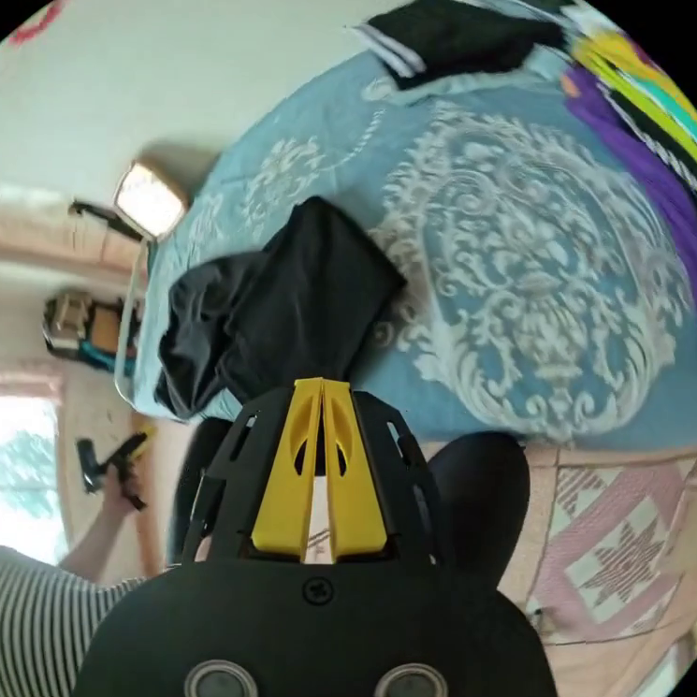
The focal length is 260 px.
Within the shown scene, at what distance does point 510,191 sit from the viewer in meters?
0.236

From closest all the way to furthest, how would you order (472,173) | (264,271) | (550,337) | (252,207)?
(550,337), (472,173), (264,271), (252,207)

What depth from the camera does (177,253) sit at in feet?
2.750

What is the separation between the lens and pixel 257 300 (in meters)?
0.426

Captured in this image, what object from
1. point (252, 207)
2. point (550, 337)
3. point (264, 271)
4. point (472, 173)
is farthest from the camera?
point (252, 207)

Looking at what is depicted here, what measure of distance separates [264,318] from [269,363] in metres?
0.079

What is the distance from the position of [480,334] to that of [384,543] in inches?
8.80

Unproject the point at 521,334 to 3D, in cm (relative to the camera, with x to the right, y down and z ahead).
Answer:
(15.7, -1.7, 21.3)

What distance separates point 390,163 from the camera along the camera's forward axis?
339mm

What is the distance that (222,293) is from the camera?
1.661 feet

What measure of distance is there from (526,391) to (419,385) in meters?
0.103

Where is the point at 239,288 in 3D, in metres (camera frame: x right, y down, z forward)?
(-0.204, -0.119, 0.469)

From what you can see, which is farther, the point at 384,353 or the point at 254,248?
the point at 254,248

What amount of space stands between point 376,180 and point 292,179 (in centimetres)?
22.7

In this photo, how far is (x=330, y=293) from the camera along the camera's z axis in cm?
33.6

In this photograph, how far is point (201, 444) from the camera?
460 mm

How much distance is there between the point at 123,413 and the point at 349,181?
334.3cm

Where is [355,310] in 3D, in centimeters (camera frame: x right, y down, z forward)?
(0.8, -4.5, 30.9)

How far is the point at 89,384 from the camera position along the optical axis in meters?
1.953

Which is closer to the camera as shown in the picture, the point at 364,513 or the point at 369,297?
the point at 364,513

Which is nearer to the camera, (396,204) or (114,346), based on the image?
(396,204)

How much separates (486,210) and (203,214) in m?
0.857

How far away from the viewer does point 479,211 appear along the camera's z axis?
0.255 m
